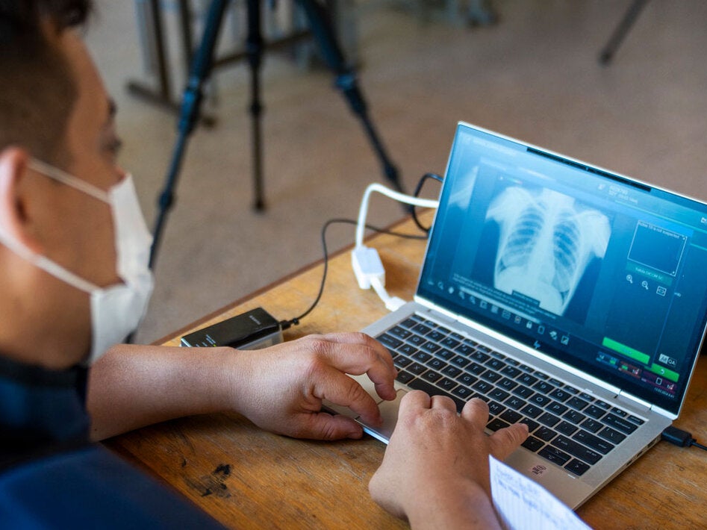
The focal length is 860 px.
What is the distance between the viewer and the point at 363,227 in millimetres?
1204

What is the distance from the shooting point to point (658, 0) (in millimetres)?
4454

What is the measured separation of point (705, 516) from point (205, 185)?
2207mm

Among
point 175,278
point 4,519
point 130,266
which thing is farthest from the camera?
point 175,278

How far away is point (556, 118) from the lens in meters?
3.25

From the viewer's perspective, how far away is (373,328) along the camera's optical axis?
106 centimetres

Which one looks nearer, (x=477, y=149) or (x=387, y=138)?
(x=477, y=149)

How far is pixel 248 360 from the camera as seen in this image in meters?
0.90

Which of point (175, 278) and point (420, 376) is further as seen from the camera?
point (175, 278)

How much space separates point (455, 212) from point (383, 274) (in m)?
0.14

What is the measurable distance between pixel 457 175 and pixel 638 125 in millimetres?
2385

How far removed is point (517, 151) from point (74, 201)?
1.77 ft

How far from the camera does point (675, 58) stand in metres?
3.77

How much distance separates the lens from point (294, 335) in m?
1.06

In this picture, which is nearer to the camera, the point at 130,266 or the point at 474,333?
the point at 130,266

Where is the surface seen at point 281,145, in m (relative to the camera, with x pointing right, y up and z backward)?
(-0.26, 0.43, -3.06)

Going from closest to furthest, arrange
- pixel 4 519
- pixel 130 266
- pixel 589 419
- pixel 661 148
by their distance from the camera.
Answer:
pixel 4 519 < pixel 130 266 < pixel 589 419 < pixel 661 148

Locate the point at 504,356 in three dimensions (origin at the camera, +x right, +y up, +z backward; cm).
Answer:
(18, -11, -101)

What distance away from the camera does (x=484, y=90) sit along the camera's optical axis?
3.46 metres

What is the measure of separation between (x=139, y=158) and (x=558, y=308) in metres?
2.23

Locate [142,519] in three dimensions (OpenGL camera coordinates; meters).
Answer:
(-0.15, -0.18, -0.61)

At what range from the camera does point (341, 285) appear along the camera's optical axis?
1162 mm

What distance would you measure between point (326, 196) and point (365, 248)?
1.58 m
